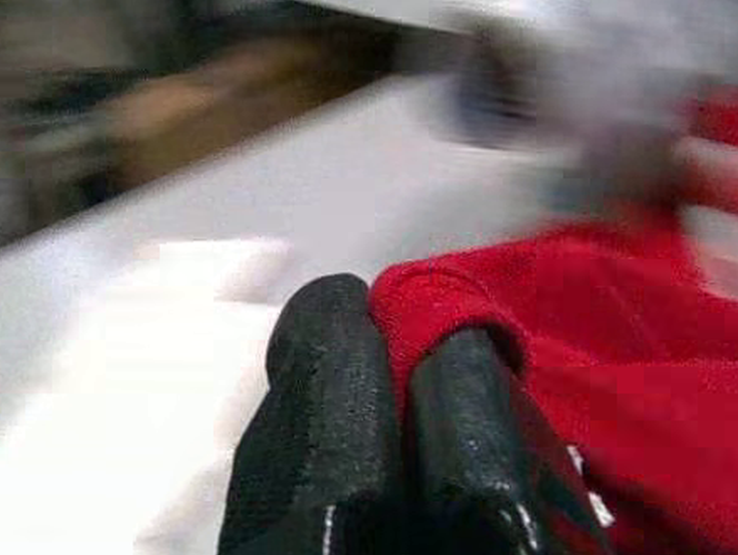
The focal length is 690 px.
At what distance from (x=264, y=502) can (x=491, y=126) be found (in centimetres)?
25.7

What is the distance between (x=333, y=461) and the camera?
0.195 ft

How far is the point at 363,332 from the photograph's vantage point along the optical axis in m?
0.074

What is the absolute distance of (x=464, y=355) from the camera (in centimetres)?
6.9

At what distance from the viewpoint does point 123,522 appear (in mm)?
300

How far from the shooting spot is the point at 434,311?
0.244 ft

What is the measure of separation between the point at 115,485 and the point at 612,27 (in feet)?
0.949

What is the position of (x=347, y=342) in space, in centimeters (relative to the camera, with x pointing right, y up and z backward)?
(-0.2, -0.7, -7.1)

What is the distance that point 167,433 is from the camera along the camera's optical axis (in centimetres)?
34.7

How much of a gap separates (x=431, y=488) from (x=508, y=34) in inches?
9.30

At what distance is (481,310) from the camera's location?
73 millimetres

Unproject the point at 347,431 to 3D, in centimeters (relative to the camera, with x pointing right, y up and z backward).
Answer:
(-0.2, -1.4, -6.2)

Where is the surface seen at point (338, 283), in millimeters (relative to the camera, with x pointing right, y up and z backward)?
(-4, -1, -84)

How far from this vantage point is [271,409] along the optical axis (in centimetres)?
6.7

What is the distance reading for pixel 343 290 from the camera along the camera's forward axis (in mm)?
82

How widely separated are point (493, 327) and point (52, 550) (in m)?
0.285
